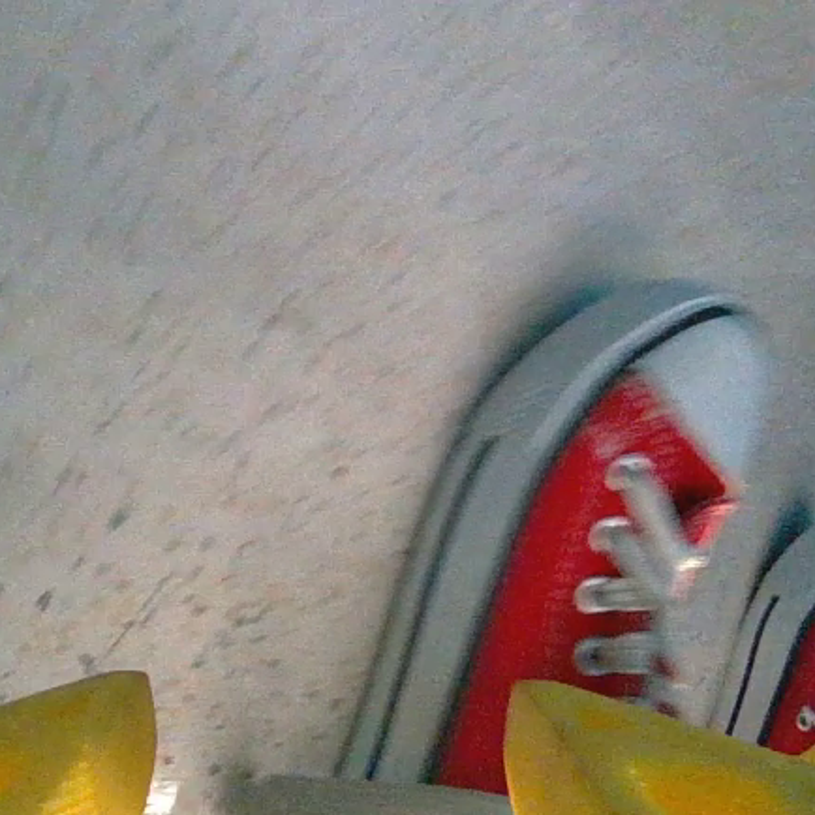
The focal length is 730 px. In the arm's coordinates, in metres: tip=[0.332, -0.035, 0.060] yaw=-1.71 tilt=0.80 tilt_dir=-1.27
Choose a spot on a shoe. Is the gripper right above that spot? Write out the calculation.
Shoe: at (814, 671)
Going straight down, the gripper lands at: (119, 598)
Offset right in the picture ≈ 0.322 m
Offset up in the picture ≈ -0.105 m
Picture right, in the arm's axes = (cos(yaw), sin(yaw)) = (cos(-1.71), sin(-1.71)) = (-0.139, -0.990)
Picture up, in the arm's axes = (-sin(yaw), cos(yaw)) = (0.990, -0.139)
Move = offset right * picture right + offset up * picture up = 0.322 * (-0.139, -0.990) + (-0.105) * (0.990, -0.139) = (-0.149, -0.304) m
Goal = tip + move = (0.332, -0.035) + (-0.149, -0.304) = (0.183, -0.339) m
Length of the move = sqrt((-0.149)^2 + (-0.304)^2) = 0.339 m
Lined up (within 0.02 m)? 0.339 >= 0.02, so no
